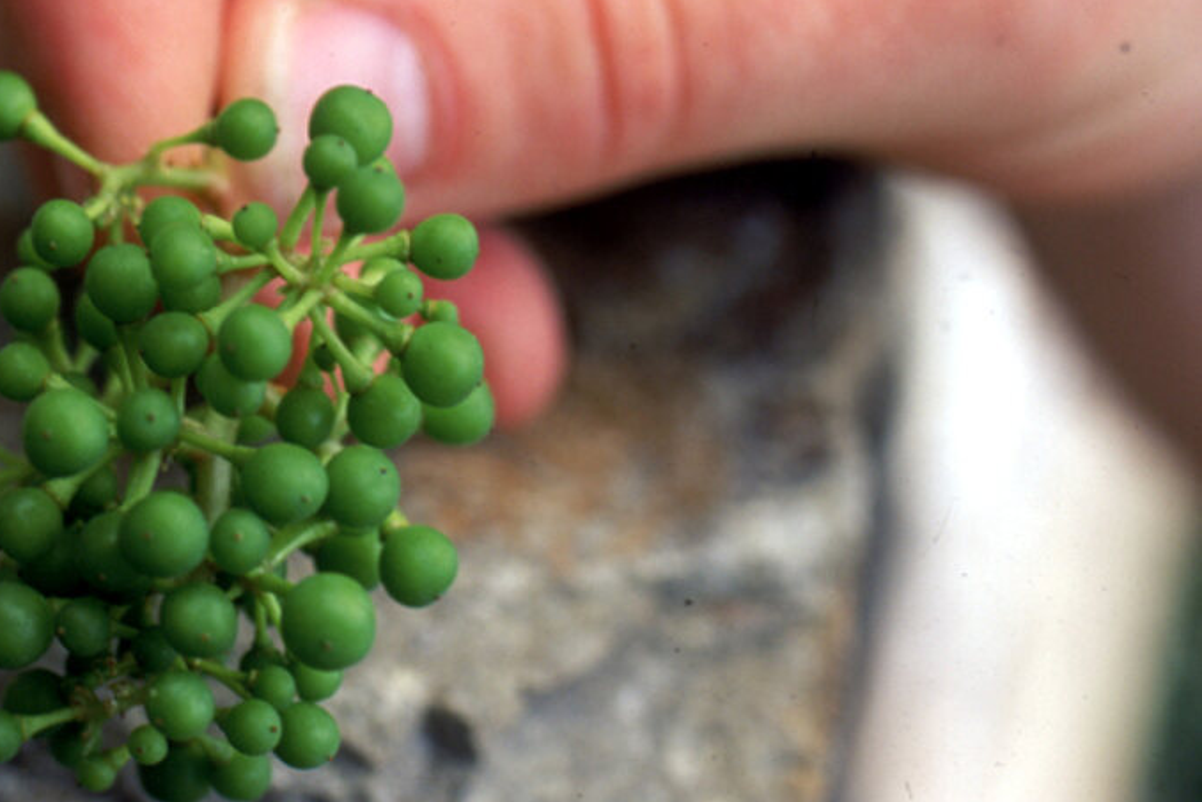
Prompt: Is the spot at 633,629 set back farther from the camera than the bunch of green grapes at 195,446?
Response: Yes.

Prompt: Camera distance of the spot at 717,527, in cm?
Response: I'd estimate 30.3 centimeters.

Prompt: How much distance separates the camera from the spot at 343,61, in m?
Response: It's 0.255 meters away.

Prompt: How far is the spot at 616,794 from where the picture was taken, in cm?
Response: The depth is 27.6 centimeters.

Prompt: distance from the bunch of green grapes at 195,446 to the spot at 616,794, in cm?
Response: roughly 7.5 centimeters

